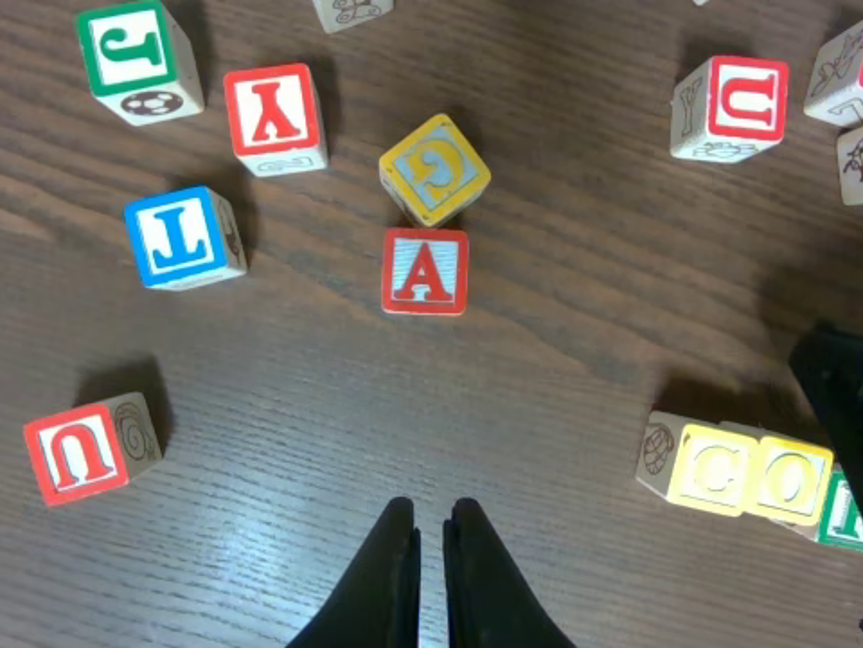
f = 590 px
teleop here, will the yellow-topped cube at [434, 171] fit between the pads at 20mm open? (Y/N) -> N.
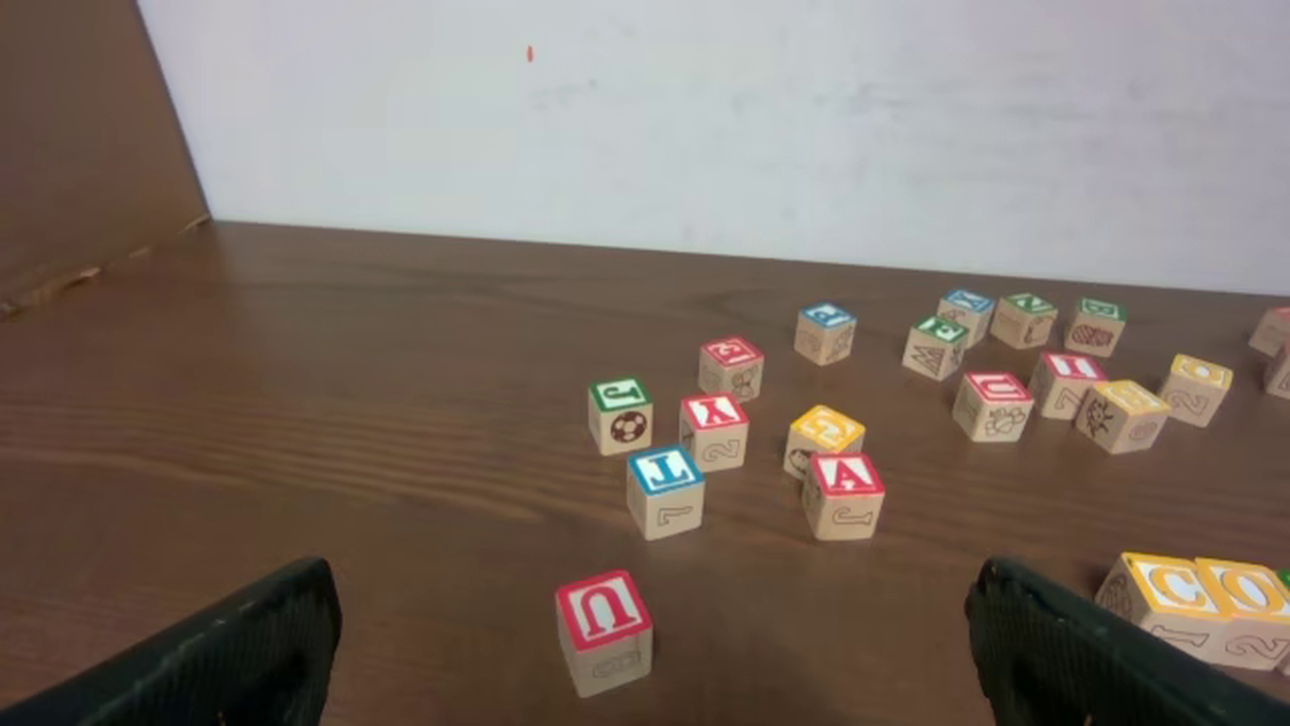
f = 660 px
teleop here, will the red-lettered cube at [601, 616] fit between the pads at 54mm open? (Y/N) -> Y.
